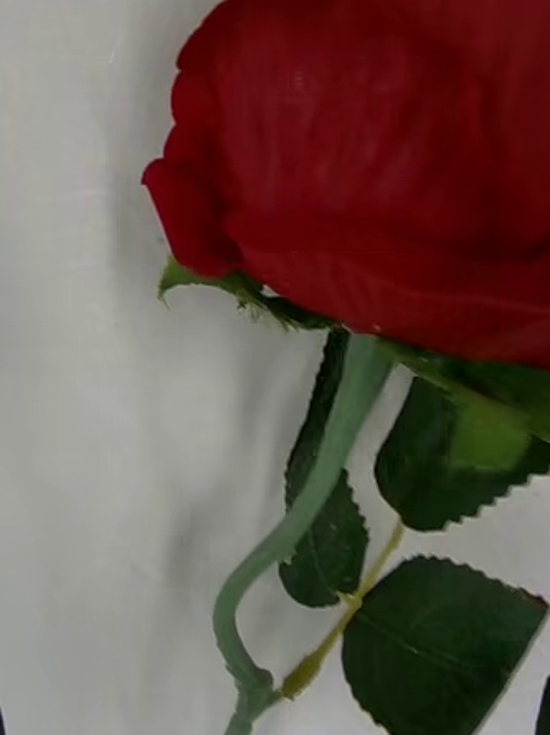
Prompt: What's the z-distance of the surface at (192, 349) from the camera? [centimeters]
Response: 13.2 centimeters

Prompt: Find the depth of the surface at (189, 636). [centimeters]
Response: 15.6 centimeters

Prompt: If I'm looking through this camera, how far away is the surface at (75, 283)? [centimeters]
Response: 12.7 centimeters

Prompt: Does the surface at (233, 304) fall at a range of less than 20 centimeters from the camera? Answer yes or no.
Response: Yes

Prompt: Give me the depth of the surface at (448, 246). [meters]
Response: 0.076 meters

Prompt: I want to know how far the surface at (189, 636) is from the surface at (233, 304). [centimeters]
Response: 8.3 centimeters

